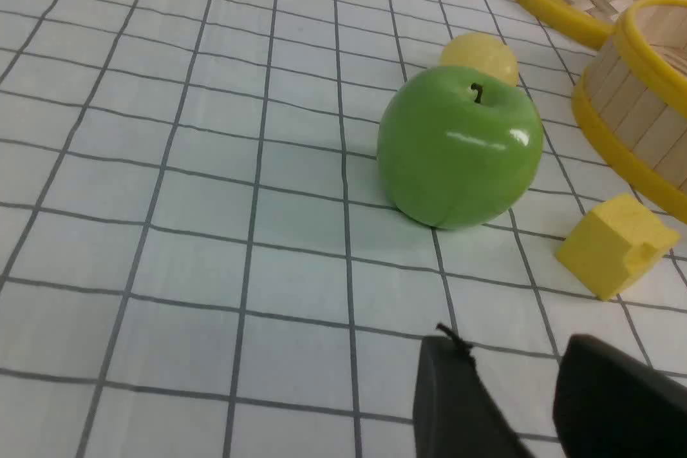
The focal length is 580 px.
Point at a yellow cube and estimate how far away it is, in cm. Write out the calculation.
Location: (619, 241)
Edge pixels: (581, 281), (648, 210)
Span in pixels = √((648 - 581)² + (281 - 210)²) = 98 px
True span ≈ 4.8 cm
Distance from the camera = focal length · true span / span in pixels = 580 · 4.8 / 98 = 28.4 cm
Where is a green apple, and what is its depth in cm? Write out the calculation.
Location: (461, 127)
Edge pixels: (382, 117), (531, 182)
Span in pixels = √((531 - 382)² + (182 - 117)²) = 163 px
True span ≈ 7.7 cm
Distance from the camera = focal length · true span / span in pixels = 580 · 7.7 / 163 = 27.4 cm
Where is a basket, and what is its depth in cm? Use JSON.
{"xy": [633, 96], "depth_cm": 37.1}
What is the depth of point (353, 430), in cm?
22.2
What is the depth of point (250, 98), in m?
0.356
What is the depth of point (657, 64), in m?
0.354
